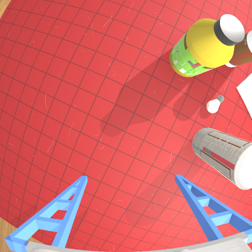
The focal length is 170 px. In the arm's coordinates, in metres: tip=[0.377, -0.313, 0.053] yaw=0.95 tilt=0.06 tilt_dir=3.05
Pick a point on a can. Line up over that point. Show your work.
Can: pixel (232, 156)
Going straight down, the gripper lands at: (129, 145)
Gap right in the image ≈ 0.109 m
Gap up in the image ≈ 0.015 m (measured parallel to the ground, though from here the point appears below the landing spot)
Image right, in the arm's axes = (cos(yaw), sin(yaw)) = (cos(0.95), sin(0.95)) = (0.582, 0.813)
Image up, in the arm's axes = (-sin(yaw), cos(yaw)) = (-0.813, 0.582)
Move = gap right × image right + gap up × image up = 0.109 × (0.582, 0.813) + 0.015 × (-0.813, 0.582) = (0.051, 0.097) m
Target = tip + move = (0.377, -0.313) + (0.051, 0.097) = (0.428, -0.216) m
Length of the move = √(0.051² + 0.097²) = 0.110 m
Already lined up (within 0.02 m)? 0.110 ≥ 0.02, so no
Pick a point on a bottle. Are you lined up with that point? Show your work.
Bottle: pixel (206, 46)
Going straight down, the gripper lands at: (129, 145)
Gap right in the image ≈ 0.078 m
Gap up in the image ≈ 0.130 m
Image right, in the arm's axes = (cos(yaw), sin(yaw)) = (cos(0.95), sin(0.95)) = (0.582, 0.813)
Image up, in the arm's axes = (-sin(yaw), cos(yaw)) = (-0.813, 0.582)
Move = gap right × image right + gap up × image up = 0.078 × (0.582, 0.813) + 0.130 × (-0.813, 0.582) = (-0.060, 0.139) m
Target = tip + move = (0.377, -0.313) + (-0.060, 0.139) = (0.317, -0.174) m
Length of the move = √((-0.060)² + 0.139²) = 0.151 m
Lined up (within 0.02 m)? 0.151 ≥ 0.02, so no
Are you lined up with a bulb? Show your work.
Bulb: pixel (214, 104)
Going straight down, the gripper lands at: (129, 145)
Gap right in the image ≈ 0.137 m
Gap up in the image ≈ 0.070 m
Image right, in the arm's axes = (cos(yaw), sin(yaw)) = (cos(0.95), sin(0.95)) = (0.582, 0.813)
Image up, in the arm's axes = (-sin(yaw), cos(yaw)) = (-0.813, 0.582)
Move = gap right × image right + gap up × image up = 0.137 × (0.582, 0.813) + 0.070 × (-0.813, 0.582) = (0.023, 0.152) m
Target = tip + move = (0.377, -0.313) + (0.023, 0.152) = (0.400, -0.161) m
Length of the move = √(0.023² + 0.152²) = 0.154 m
Lined up (within 0.02 m)? 0.154 ≥ 0.02, so no
